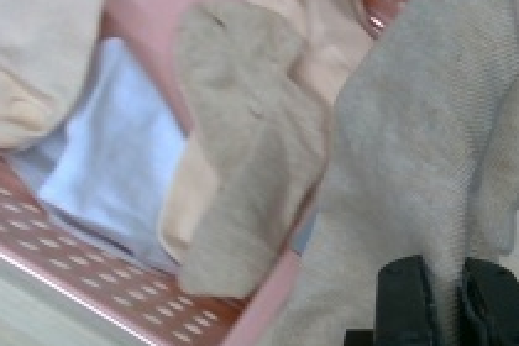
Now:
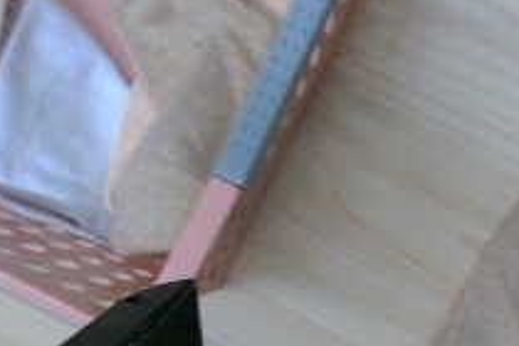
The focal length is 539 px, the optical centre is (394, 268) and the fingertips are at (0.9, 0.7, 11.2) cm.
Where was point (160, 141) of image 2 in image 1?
[234, 206]
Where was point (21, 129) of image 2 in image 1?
[95, 169]
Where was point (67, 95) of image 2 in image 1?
[133, 140]
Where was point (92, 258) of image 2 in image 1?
[148, 287]
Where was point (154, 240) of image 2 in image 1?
[224, 288]
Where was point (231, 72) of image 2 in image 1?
[287, 148]
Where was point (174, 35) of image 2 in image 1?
[230, 100]
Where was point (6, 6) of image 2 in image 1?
[91, 58]
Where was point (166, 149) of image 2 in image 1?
[239, 213]
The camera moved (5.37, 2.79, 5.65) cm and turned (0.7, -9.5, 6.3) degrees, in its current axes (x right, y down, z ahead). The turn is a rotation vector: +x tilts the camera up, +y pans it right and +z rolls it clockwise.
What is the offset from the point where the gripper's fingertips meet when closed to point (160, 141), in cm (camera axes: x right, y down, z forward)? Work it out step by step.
Match in image 1: (234, 206)
Lens distortion: small
Corrected for the turn = (234, 206) rotated by (-0.7, 9.5, -6.3) degrees = (322, 227)
Shift in x = 322 - 160 = 162 px
Pixels from centre = 322 - 394 = -72 px
Depth = (focal length · move right - pixels from centre · move ahead) / shift = (539 · 5.37 - (-72) · 5.65) / 162 = (2894.43 - (-406.8)) / 162 = 3301.23 / 162 = 20.4 cm
Right of the camera = (x - centre x) · depth / focal length = (160 - 394) · 20.4 / 539 = -8.9 cm
Down from the camera = (y - centre y) · depth / focal length = (141 - 268) · 20.4 / 539 = -4.8 cm
Offset = (right, down, depth) - fingertips = (-8.9, -4.8, 20.4) - (0.9, 0.7, 11.2) = (-9.8, -5.5, 9.2) cm
Would the fingertips close on that exact spot? no
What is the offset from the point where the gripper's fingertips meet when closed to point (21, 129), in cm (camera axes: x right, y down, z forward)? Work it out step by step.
Match in image 1: (95, 169)
Lens distortion: small
Corrected for the turn = (95, 169) rotated by (-0.7, 9.5, -6.3) degrees = (195, 209)
Shift in x = 195 - 21 = 174 px
Pixels from centre = 195 - 394 = -199 px
Depth = (focal length · move right - pixels from centre · move ahead) / shift = (539 · 5.37 - (-199) · 5.65) / 174 = (2894.43 - (-1124.35)) / 174 = 4018.78 / 174 = 23.1 cm
Right of the camera ≈ -16.2 cm
Down from the camera ≈ -6.0 cm
Offset = (right, down, depth) - fingertips = (-16.2, -6.0, 23.1) - (0.9, 0.7, 11.2) = (-17.1, -6.7, 11.9) cm
Would the fingertips close on that exact spot? no
